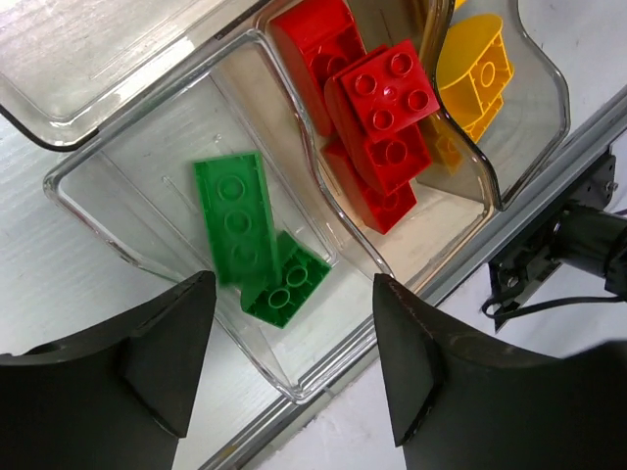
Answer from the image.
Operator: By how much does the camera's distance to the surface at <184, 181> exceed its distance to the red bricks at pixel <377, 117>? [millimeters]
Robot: Approximately 29mm.
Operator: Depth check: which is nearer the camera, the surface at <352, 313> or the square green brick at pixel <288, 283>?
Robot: The square green brick at pixel <288, 283>.
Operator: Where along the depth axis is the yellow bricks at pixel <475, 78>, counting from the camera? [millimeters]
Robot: Approximately 209mm.
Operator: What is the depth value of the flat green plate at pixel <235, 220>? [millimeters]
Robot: Approximately 185mm.
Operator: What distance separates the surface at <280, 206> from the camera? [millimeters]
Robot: Approximately 226mm.
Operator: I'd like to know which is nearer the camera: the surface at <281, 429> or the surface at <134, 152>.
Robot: The surface at <134, 152>.
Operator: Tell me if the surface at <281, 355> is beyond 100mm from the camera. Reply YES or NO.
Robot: YES.
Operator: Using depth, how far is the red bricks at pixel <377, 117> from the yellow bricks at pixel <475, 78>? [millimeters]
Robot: Approximately 86mm.
